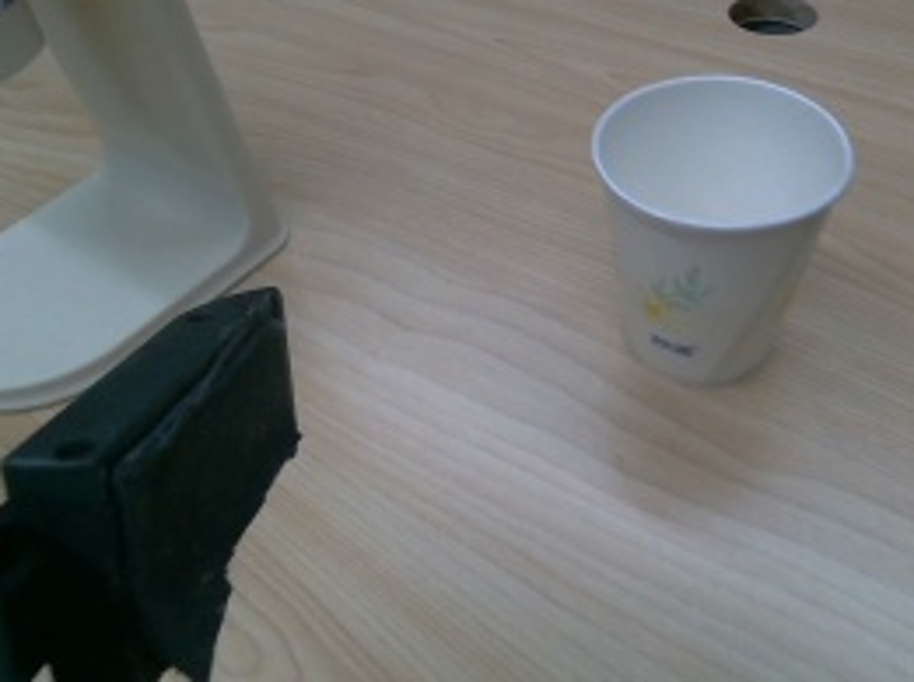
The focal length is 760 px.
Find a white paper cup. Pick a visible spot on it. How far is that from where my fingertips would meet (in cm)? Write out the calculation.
Where the fingertips would meet: pixel (608, 306), depth ≈ 11.2 cm
White paper cup: pixel (723, 152), depth ≈ 24.6 cm
Ahead = object depth − fingertip depth = 24.6 − 11.2 = 13.4 cm
Right of the fingertips ≈ 4.8 cm
Down from the fingertips ≈ -4.2 cm
Distance = √(ahead² + right² + down²) = √(13.4² + 4.8² + (-4.2)²) = 14.8 cm
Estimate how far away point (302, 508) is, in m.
0.23
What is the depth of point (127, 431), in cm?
6.2
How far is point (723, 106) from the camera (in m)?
0.24
